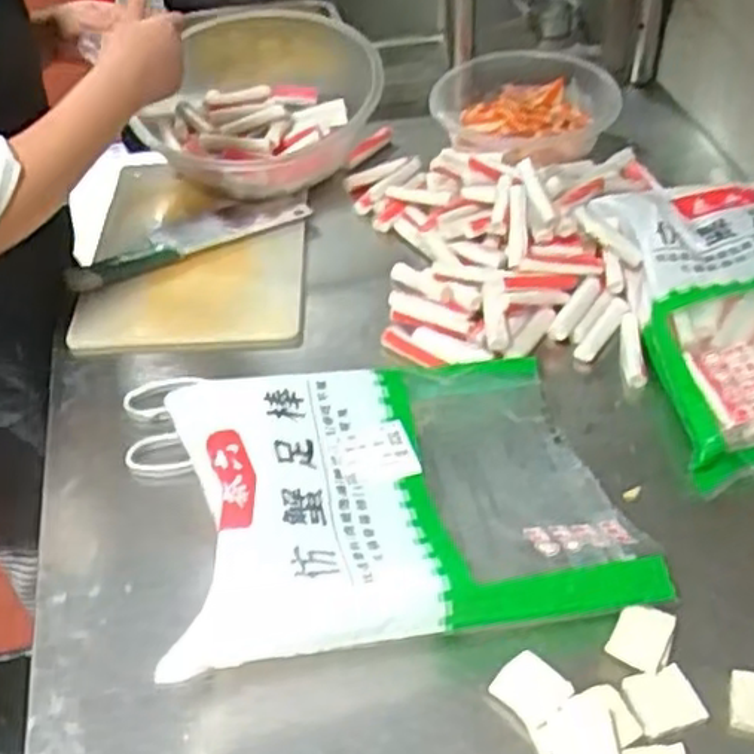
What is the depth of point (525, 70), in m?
1.135
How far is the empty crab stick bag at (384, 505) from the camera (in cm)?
74.8
